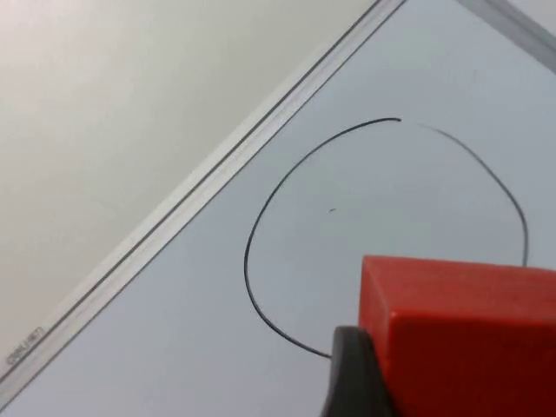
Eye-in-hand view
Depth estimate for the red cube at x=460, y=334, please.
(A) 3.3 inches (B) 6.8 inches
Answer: A
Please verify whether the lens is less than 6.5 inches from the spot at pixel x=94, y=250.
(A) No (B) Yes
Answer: A
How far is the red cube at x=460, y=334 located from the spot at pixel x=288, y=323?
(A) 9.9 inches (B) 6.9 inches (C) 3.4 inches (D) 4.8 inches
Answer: B
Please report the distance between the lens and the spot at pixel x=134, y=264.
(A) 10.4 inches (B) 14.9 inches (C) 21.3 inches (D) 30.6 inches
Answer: A
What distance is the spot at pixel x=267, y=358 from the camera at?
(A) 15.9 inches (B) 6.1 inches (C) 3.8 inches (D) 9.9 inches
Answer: D
